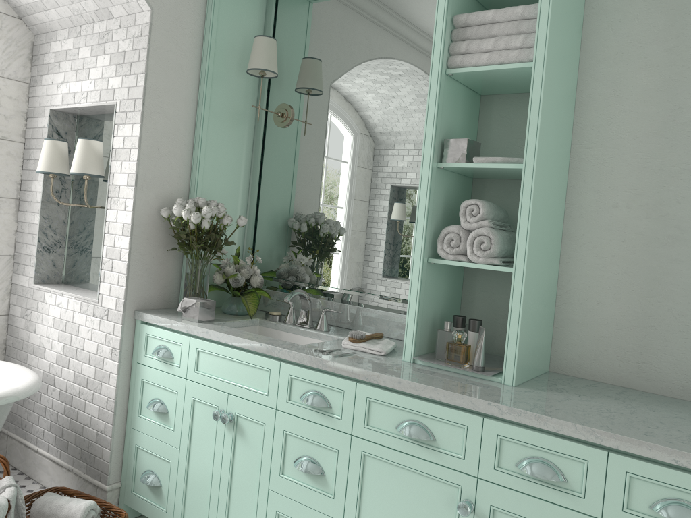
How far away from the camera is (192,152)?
3.45m

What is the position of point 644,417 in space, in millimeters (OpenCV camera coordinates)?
(1015, 626, 2033)

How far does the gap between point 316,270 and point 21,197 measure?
201 cm

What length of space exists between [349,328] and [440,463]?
1199 mm

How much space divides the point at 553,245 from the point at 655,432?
0.89 metres

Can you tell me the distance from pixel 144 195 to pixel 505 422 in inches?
85.7

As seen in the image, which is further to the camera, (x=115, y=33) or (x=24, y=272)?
(x=24, y=272)

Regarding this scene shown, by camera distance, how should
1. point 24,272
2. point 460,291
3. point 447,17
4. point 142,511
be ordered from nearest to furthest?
point 447,17
point 460,291
point 142,511
point 24,272

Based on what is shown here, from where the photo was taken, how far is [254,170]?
3738 millimetres

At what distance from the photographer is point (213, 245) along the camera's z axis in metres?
3.25

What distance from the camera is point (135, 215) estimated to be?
10.4ft

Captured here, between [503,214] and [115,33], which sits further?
[115,33]

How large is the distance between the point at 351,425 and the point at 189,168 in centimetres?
181

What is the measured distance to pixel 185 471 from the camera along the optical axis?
9.62 feet

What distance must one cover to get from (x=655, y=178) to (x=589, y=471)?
124cm

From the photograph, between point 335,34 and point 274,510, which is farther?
point 335,34

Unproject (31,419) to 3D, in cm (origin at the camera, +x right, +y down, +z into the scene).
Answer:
(-191, 113, 364)

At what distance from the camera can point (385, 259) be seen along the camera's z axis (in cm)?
317

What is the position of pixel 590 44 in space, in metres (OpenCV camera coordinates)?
(1.07, -0.83, 2.62)

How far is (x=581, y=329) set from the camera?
2.59m

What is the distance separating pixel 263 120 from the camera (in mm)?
3717

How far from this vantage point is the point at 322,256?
3.41 metres

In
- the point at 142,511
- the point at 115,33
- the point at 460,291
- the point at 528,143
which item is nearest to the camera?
the point at 528,143
